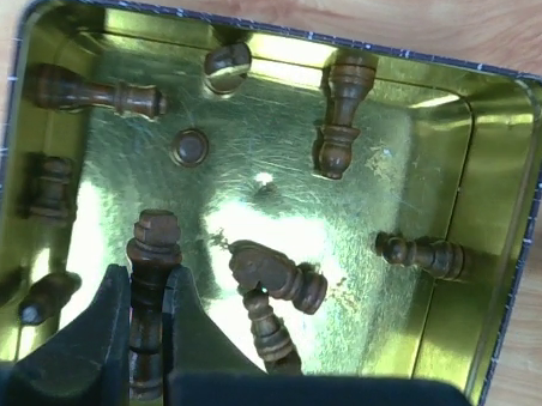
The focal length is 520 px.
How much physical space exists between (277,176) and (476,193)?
0.07 meters

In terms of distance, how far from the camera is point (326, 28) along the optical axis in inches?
8.57

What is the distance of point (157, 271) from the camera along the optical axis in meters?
0.13

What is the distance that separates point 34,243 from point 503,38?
206 mm

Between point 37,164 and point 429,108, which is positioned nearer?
point 37,164

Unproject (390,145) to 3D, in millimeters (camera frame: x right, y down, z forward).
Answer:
(47, -23, 223)

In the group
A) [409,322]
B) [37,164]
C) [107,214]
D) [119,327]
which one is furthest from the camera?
[409,322]

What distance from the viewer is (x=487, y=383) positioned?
7.18 inches

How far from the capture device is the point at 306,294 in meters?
0.21

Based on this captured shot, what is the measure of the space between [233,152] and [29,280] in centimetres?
9.9

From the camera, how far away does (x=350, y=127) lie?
0.668ft

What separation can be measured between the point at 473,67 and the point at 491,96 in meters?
0.03

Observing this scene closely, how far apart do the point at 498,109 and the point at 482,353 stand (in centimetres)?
8.5

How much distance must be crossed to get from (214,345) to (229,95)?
0.14 m

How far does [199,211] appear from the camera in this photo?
21.5cm

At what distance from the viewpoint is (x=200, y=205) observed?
0.21 metres

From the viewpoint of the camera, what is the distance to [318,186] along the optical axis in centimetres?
22.1

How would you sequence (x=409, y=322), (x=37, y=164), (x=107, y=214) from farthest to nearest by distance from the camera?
(x=409, y=322)
(x=107, y=214)
(x=37, y=164)

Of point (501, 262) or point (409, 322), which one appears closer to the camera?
point (501, 262)

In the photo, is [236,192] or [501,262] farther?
[236,192]

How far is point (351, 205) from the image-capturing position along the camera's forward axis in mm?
224

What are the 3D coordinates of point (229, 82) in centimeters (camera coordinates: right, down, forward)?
(-1.7, -4.7, 20.2)

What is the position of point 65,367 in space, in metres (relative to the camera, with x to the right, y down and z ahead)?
(-0.030, 0.024, 0.072)
